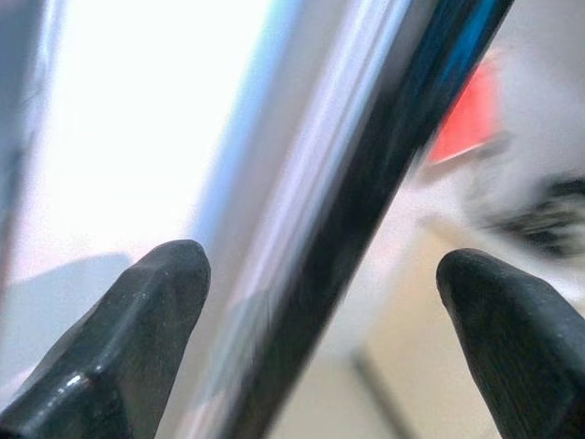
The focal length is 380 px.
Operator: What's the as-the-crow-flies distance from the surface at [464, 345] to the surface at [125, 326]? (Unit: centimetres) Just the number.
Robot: 7.1
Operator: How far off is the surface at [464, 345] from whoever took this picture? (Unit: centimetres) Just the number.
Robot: 8.5
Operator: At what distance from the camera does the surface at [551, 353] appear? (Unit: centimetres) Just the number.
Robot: 6.1
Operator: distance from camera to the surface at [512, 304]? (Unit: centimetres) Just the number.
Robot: 7.2
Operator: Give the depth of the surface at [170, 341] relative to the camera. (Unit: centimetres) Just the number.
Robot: 7.2
